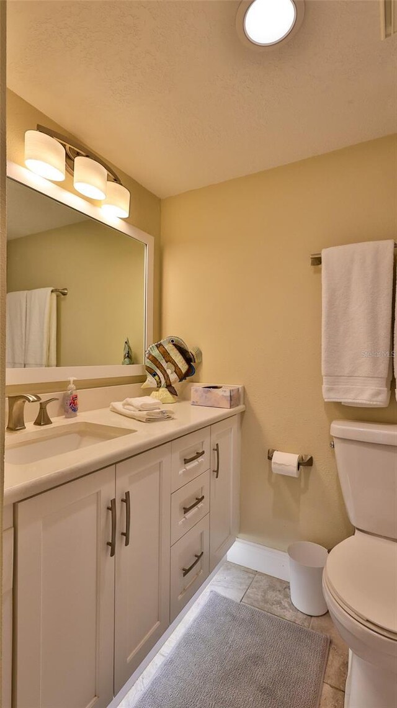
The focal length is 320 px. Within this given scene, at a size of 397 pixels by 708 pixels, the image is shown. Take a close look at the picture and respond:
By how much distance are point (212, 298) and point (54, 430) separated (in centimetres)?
110

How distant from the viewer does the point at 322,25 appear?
99cm

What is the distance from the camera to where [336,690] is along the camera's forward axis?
1118 mm

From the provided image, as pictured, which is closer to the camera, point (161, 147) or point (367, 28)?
point (367, 28)

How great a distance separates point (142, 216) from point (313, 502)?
1.85 metres

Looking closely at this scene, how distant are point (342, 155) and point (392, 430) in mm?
1304

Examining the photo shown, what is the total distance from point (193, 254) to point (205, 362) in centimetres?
66

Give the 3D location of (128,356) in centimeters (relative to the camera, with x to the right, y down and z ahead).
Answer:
(-40, 1, 182)

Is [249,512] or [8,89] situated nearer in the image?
[8,89]

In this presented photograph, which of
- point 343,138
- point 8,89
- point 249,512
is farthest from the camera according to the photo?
point 249,512

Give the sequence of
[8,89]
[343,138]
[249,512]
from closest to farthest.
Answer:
[8,89] → [343,138] → [249,512]

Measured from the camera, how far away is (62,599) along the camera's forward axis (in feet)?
2.57

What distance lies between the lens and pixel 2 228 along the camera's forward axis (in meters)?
0.42

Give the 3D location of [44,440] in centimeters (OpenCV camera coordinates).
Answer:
(-58, 33, 122)

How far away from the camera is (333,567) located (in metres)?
1.09

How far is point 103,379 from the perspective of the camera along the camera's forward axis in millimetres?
1658

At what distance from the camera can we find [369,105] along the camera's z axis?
1295mm

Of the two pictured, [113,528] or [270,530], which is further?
[270,530]

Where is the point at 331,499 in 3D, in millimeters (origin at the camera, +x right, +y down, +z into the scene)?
(652, 711, 1573)

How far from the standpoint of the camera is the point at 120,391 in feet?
5.70

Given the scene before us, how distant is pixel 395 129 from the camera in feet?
4.66

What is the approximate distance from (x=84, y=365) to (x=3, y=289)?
45.8 inches

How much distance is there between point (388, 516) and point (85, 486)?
1.18m
